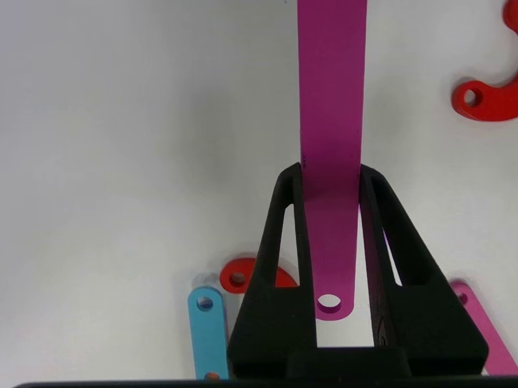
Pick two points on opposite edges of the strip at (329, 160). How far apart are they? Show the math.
Real size ≈ 2.1 cm
Opposite edges: (300, 160), (360, 160)
Size in pixels = 360 - 300 = 60 px
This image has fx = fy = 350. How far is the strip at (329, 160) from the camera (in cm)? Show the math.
Distance = focal length × real size / size in pixels = 350 × 2.1 / 60 = 12.2 cm
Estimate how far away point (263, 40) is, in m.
0.184
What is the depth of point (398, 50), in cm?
18.6
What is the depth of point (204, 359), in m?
0.206
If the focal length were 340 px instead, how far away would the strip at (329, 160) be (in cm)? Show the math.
Distance = focal length × real size / size in pixels = 340 × 2.1 / 60 = 11.9 cm
